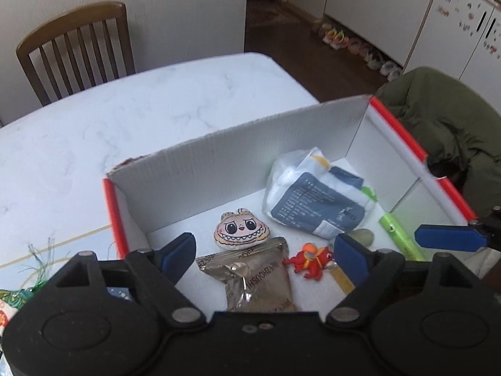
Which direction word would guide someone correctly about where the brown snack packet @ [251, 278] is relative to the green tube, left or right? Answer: left
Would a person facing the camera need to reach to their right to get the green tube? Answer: no
